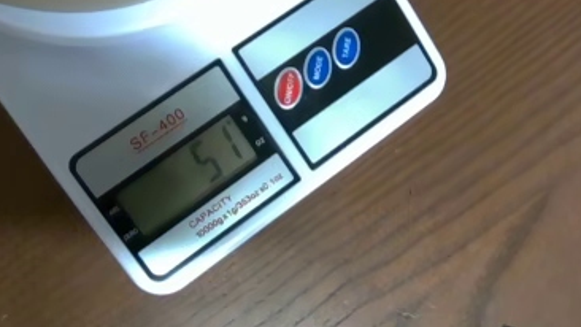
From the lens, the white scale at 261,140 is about 7.8 inches away.
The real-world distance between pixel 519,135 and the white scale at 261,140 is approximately 4.8 inches.
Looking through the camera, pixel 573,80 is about 10.0 inches away.
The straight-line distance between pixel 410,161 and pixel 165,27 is 4.6 inches.
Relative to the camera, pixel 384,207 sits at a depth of 8.8 inches.
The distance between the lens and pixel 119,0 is 5.5 inches.
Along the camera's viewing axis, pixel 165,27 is 7.5 inches out.
